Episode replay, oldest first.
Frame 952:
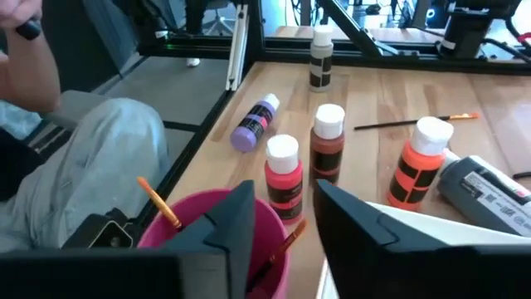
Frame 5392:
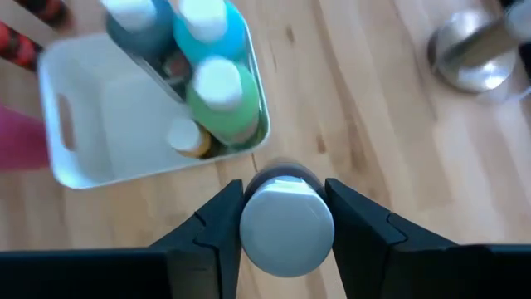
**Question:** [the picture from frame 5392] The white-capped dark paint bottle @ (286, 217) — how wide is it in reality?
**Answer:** 0.028 m

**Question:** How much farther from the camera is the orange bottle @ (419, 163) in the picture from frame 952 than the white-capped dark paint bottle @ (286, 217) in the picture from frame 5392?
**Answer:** 0.153 m

